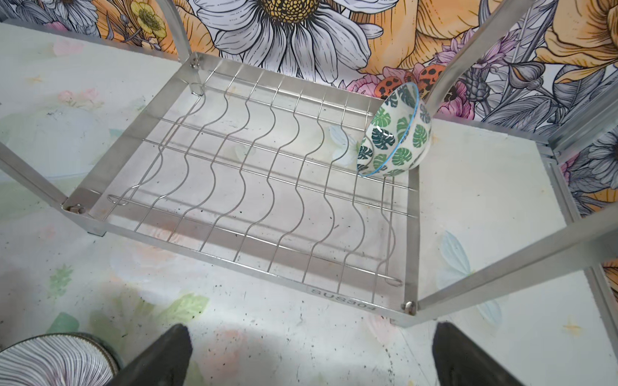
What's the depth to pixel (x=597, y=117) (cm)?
about 43.9 cm
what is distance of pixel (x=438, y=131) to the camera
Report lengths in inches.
about 18.1 in
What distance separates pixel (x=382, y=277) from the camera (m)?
about 0.315 m
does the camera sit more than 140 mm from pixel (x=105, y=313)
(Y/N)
Y
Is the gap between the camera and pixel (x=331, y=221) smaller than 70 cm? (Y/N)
Y
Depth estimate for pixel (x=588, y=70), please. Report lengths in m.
about 0.406 m
